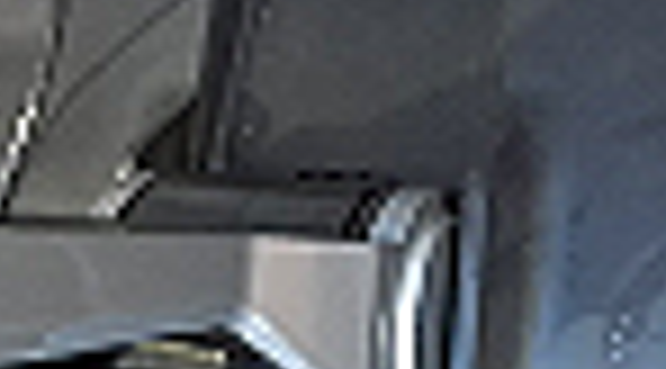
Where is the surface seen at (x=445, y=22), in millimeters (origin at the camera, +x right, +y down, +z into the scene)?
(68, -96, 471)

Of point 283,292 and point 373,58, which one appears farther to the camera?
point 373,58

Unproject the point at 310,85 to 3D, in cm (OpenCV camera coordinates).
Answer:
(-1.2, -6.1, 49.7)

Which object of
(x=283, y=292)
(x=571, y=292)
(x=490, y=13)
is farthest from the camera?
(x=490, y=13)

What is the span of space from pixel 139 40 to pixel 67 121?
7.3cm

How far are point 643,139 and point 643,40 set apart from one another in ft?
0.169

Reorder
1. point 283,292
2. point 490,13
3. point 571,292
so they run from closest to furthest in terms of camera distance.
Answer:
point 283,292, point 571,292, point 490,13

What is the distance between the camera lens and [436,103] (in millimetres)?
460

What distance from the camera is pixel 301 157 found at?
48.6 centimetres

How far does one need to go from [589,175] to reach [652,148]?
3.3cm

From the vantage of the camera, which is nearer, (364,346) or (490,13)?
(364,346)

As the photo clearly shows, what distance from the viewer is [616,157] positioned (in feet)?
1.256

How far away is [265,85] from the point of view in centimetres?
51.1

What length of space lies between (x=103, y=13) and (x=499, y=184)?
29.8 centimetres

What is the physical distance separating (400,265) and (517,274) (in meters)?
0.082

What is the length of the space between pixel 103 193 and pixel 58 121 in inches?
2.63

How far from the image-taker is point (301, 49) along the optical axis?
50.8 centimetres

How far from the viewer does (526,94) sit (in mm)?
408

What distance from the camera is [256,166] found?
1.629 ft

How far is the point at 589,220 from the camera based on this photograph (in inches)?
14.97

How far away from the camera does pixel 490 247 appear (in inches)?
15.39

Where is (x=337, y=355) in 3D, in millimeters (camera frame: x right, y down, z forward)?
(2, 67, 305)
